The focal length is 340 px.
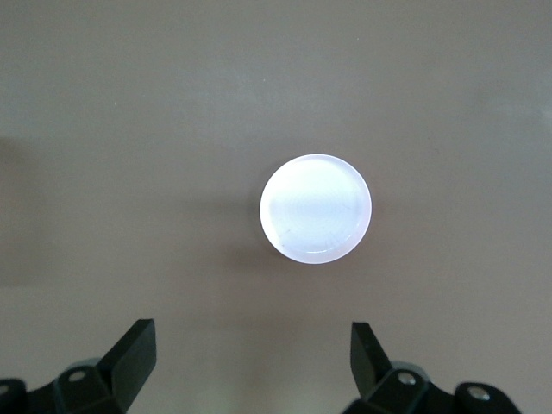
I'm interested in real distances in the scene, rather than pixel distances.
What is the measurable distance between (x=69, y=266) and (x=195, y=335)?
25.3 cm

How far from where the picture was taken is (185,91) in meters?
0.531

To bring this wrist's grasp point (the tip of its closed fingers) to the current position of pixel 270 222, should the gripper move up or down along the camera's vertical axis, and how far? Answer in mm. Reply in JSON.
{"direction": "up", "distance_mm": 37}

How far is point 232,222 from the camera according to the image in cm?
57.2

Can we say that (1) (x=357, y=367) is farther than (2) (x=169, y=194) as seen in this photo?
No

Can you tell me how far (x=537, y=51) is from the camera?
1.745 feet

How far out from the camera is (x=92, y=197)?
55.9 cm

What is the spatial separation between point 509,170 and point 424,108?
0.186 metres

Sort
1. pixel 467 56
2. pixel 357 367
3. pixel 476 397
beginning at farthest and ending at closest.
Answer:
pixel 467 56 > pixel 357 367 > pixel 476 397

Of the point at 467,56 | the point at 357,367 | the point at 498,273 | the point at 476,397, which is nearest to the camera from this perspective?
the point at 476,397

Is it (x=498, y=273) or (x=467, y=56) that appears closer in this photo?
(x=467, y=56)

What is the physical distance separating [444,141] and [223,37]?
0.396 m

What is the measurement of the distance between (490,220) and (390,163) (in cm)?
21.0

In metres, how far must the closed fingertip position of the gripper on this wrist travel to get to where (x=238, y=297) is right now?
0.450

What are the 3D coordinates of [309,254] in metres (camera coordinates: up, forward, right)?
(-0.080, 0.577, 0.053)

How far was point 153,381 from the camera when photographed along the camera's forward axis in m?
0.625

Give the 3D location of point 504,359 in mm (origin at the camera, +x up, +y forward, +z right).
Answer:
(-289, 633, 434)

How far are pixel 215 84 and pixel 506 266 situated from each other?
0.601m

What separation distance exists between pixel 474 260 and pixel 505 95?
0.286 meters

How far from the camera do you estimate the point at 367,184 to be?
56.6cm

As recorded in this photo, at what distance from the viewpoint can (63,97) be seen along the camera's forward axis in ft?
1.733

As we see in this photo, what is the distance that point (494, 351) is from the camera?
630 millimetres

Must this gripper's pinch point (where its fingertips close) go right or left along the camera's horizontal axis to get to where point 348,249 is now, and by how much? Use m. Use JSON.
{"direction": "right", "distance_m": 0.130}

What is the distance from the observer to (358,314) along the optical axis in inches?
24.00

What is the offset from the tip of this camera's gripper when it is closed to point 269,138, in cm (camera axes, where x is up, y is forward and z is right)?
(17.5, 38.5, -0.3)

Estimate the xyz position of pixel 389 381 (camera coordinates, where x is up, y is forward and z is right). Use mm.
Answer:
(-54, 104, 35)
